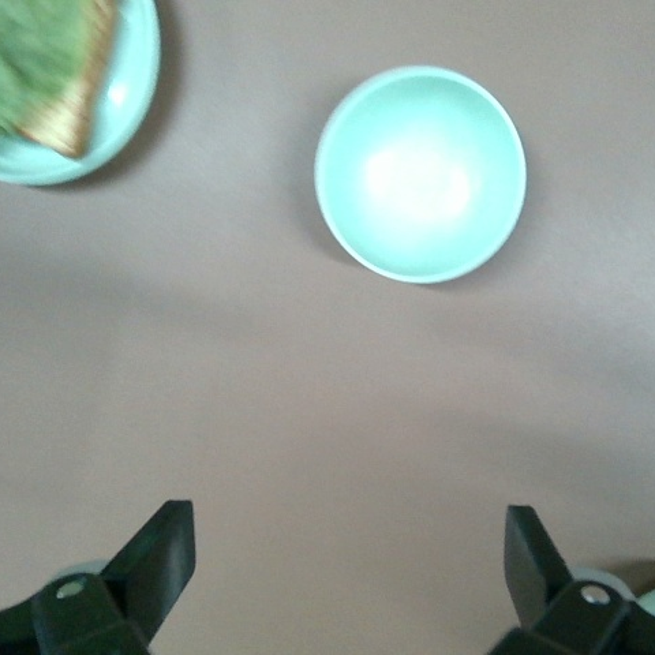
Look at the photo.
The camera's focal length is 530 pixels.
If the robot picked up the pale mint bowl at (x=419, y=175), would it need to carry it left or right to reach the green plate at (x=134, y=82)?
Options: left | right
left
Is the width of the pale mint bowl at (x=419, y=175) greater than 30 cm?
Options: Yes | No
No
